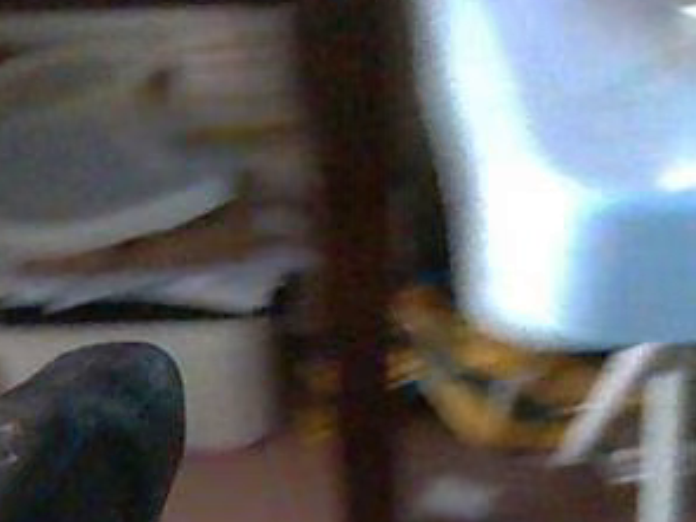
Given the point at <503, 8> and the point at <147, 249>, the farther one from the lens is the point at <147, 249>.
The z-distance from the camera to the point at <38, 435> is 7 cm.
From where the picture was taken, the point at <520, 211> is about 25 cm away.
